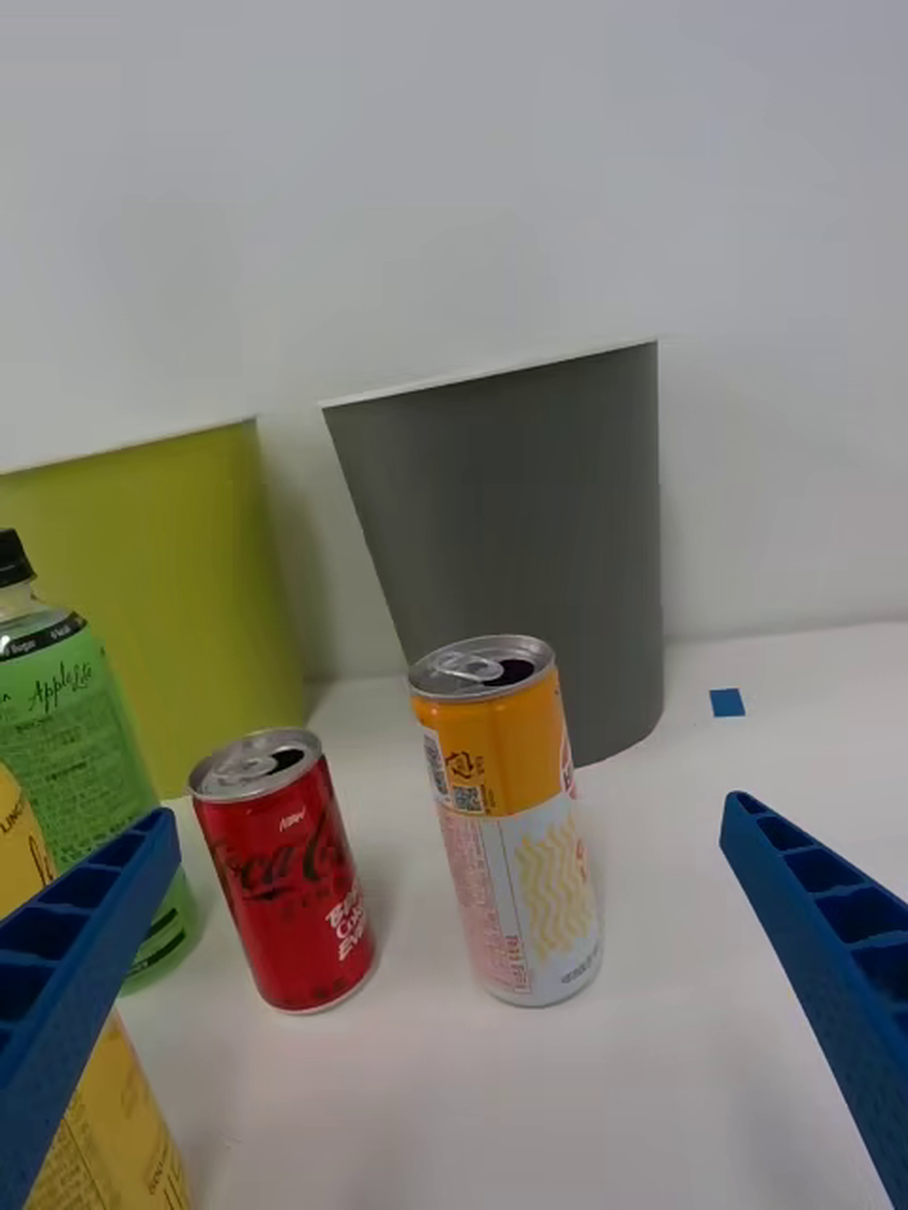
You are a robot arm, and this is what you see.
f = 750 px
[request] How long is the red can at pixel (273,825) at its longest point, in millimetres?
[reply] 110 millimetres.
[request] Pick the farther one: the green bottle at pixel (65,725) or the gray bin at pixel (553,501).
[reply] The gray bin.
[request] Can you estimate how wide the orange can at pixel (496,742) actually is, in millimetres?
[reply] 48 millimetres.
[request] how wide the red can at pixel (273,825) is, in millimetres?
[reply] 48 millimetres.
